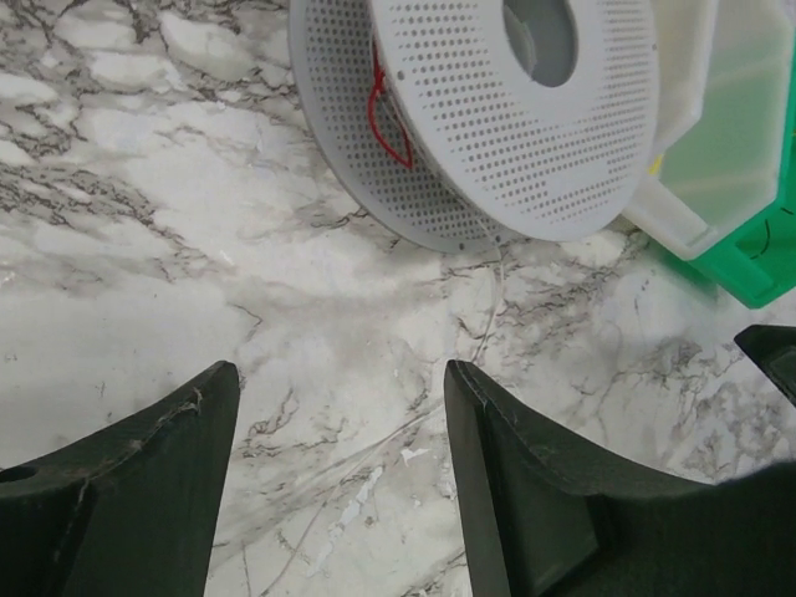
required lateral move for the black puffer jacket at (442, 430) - black puffer jacket not visible
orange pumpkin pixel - no orange pumpkin visible
can see the spool - yes
